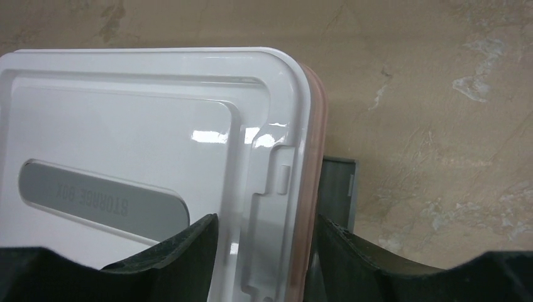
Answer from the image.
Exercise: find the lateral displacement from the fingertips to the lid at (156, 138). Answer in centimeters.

left 6.9 centimeters

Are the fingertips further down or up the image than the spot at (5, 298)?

up

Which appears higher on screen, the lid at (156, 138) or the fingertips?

the lid at (156, 138)

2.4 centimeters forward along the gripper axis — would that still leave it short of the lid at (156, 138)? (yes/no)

yes

